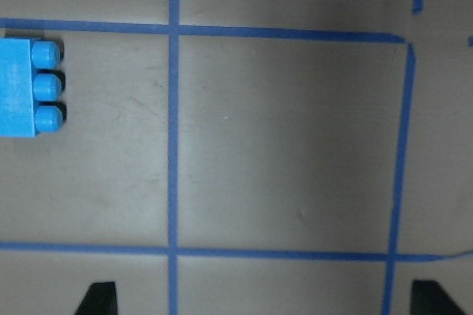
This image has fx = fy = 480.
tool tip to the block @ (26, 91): 36.9 centimetres
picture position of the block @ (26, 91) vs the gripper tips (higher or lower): higher
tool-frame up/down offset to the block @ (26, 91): up by 4.5 centimetres
